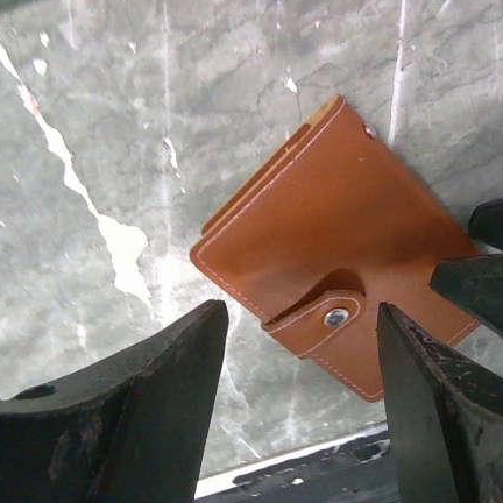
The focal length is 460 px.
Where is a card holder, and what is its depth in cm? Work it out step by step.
Location: (334, 233)
Opposite edges: (276, 339), (426, 188)
Span in the image = sqrt((426 - 276)**2 + (339 - 188)**2) = 213 px
Physical span ~ 8.0 cm
Distance = focal length * physical span / span in the image = 460 * 8.0 / 213 = 17.3 cm
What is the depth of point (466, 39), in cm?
15.5
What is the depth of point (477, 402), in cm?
7.1
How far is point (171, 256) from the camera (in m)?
0.178
